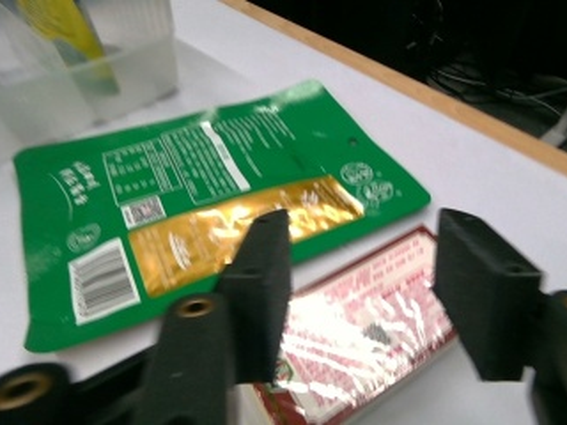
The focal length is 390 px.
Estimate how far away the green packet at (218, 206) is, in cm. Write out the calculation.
True size ≈ 23.1 cm
Edge pixels: (25, 253), (397, 163)
Size in pixels = √((397 − 25)² + (253 − 163)²) = 383 px
Distance from the camera = focal length × true size ÷ size in pixels = 390 × 23.1 ÷ 383 = 23.5 cm
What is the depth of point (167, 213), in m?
0.224
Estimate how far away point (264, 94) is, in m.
0.342
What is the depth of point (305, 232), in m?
0.228
